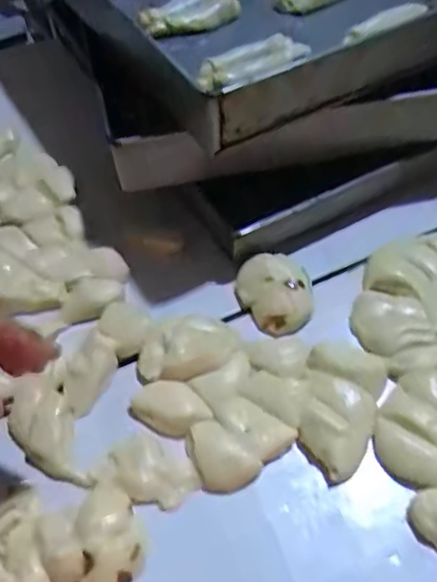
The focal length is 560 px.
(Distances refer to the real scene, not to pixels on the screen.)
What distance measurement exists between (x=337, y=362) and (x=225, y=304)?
0.104 meters

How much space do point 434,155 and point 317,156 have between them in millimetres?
123

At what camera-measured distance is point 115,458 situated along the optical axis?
38.4 cm

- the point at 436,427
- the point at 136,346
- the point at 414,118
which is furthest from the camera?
the point at 414,118

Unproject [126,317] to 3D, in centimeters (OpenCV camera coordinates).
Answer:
(-7.2, 2.1, 44.6)

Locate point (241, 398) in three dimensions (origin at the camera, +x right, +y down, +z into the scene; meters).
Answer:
(0.016, 0.076, 0.406)

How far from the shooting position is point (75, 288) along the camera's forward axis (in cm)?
46.8

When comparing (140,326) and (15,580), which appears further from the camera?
(140,326)

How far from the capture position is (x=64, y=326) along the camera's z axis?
1.507 feet

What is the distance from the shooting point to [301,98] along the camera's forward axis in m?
0.411

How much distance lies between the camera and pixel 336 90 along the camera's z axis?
16.73 inches

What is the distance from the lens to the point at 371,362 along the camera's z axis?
423mm

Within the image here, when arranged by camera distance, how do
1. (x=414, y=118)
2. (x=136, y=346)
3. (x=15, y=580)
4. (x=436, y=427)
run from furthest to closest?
(x=414, y=118), (x=136, y=346), (x=436, y=427), (x=15, y=580)

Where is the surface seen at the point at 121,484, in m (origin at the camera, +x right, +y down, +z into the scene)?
(-0.062, 0.123, 0.369)

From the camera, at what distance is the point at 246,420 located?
1.292ft

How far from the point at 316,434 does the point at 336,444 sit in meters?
0.014

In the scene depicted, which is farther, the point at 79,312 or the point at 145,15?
the point at 145,15

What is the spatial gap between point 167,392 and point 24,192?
24.9 cm

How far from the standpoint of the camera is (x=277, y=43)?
0.490 metres

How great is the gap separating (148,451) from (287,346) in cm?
12.5

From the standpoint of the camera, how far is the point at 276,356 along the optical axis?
1.387 feet

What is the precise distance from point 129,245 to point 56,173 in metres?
0.122
